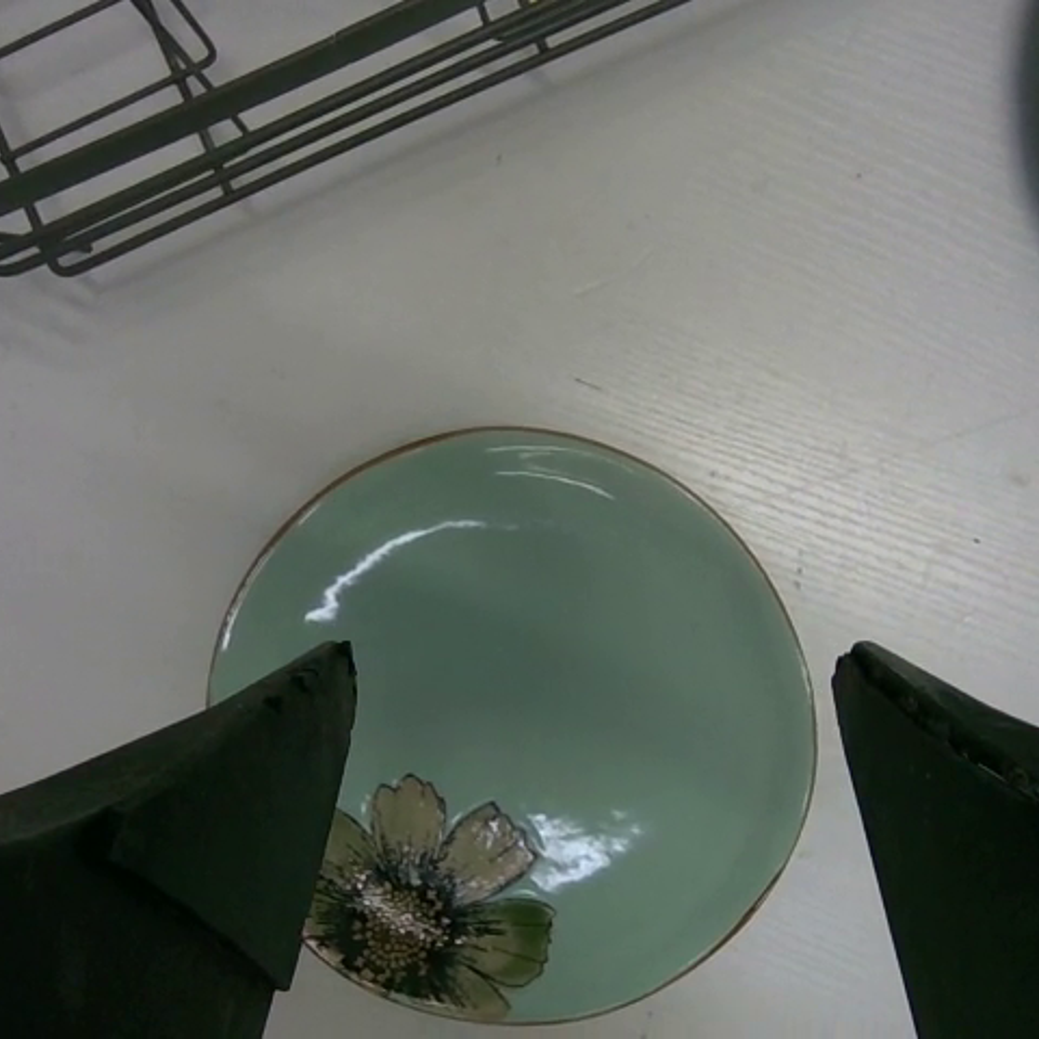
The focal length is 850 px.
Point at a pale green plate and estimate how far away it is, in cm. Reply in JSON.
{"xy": [581, 778], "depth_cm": 29.2}
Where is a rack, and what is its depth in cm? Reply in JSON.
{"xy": [312, 130], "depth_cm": 26.1}
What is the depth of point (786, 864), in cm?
28.7
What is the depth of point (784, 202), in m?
0.28
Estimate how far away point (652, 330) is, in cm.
28.5
